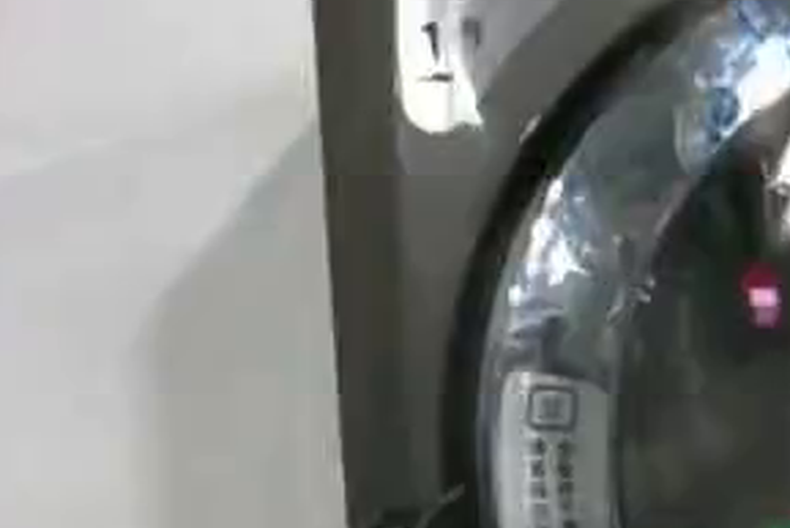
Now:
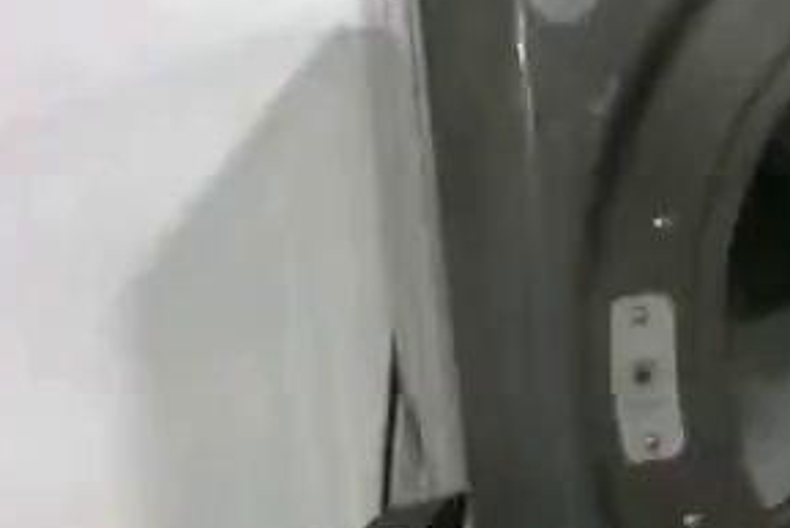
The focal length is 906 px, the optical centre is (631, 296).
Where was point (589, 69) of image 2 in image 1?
[462, 174]
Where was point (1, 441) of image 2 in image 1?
[28, 456]
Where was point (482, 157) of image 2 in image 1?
[366, 250]
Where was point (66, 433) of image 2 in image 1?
[86, 451]
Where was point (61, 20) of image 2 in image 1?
[99, 75]
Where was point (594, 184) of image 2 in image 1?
[464, 277]
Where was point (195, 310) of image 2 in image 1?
[207, 342]
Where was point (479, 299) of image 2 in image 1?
[361, 376]
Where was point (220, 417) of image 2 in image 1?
[225, 441]
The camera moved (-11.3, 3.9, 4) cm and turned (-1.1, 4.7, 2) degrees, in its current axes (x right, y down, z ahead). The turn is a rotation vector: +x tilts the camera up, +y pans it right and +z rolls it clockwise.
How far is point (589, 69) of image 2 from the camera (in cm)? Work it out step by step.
In image 1: (462, 174)
Lens distortion: small
Corrected for the turn = (462, 174) rotated by (1.1, -4.7, -2) degrees = (379, 161)
Disparity in x = 379 − 589 = -210 px
Pixels from centre = 379 − 631 = -252 px
Depth = (focal length × move right − pixels from centre × move ahead) ÷ disparity = (906 × (-11.3) − (-252) × 4) ÷ (-210) = (-10237.8 − (-1008)) ÷ (-210) = -9229.8 ÷ (-210) = 44.0 cm
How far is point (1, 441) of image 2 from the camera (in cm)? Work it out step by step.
In image 1: (28, 456)
Lens distortion: small
Corrected for the turn = (28, 456) rotated by (1.1, -4.7, -2) degrees = (-77, 471)
Disparity in x = -77 − 1 = -78 px
Pixels from centre = -77 − 631 = -708 px
Depth = (focal length × move right − pixels from centre × move ahead) ÷ disparity = (906 × (-11.3) − (-708) × 4) ÷ (-78) = (-10237.8 − (-2832)) ÷ (-78) = -7405.8 ÷ (-78) = 94.9 cm
